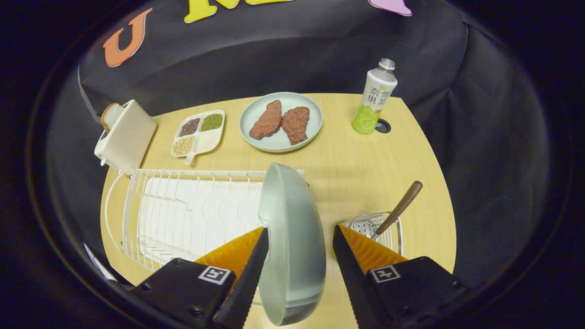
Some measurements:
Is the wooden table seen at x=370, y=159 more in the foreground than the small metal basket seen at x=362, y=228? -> Nope.
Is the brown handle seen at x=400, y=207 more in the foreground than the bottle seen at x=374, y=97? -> Yep.
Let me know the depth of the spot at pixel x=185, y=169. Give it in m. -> Depth: 0.374m.
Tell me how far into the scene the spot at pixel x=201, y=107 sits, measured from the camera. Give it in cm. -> Approximately 52.9cm.
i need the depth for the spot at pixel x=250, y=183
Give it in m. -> 0.337m.
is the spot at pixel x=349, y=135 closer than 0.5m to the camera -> Yep.
